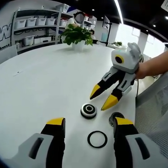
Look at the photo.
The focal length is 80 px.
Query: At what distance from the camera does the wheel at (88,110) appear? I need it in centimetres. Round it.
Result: 18 centimetres
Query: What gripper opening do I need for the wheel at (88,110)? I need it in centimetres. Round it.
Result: 4 centimetres
